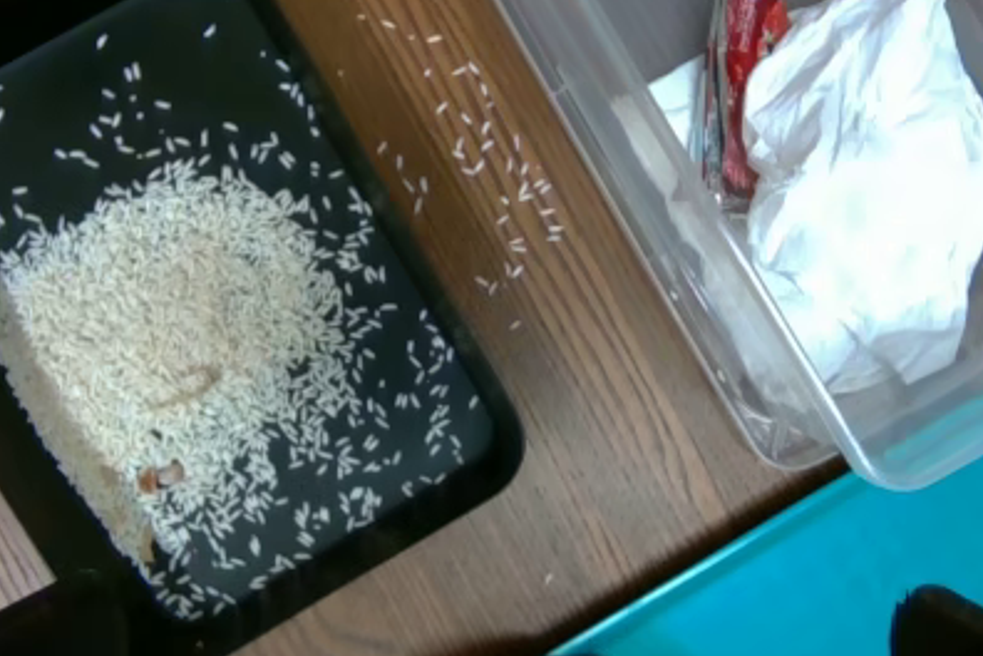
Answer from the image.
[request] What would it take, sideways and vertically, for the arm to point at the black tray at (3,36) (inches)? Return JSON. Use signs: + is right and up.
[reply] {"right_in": -8.3, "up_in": 1.5}
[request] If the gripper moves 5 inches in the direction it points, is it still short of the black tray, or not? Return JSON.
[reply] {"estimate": true}
